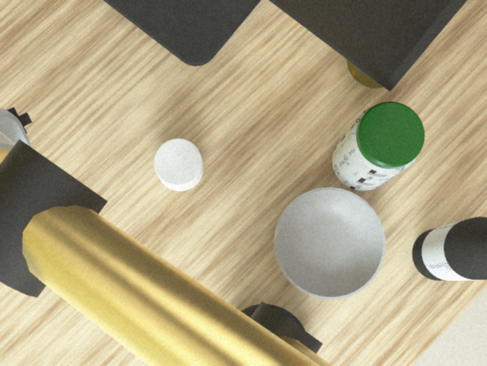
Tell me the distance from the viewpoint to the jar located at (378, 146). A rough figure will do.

64 centimeters

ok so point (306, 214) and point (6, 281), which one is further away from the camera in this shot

point (306, 214)

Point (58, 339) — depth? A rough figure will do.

75 centimeters

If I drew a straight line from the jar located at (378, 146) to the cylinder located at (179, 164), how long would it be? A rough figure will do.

23 centimeters

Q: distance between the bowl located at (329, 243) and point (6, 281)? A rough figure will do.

43 centimeters

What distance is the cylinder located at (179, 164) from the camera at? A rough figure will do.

74 centimeters

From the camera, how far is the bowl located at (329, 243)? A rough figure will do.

77 centimeters

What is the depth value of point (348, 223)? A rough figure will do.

77 centimeters

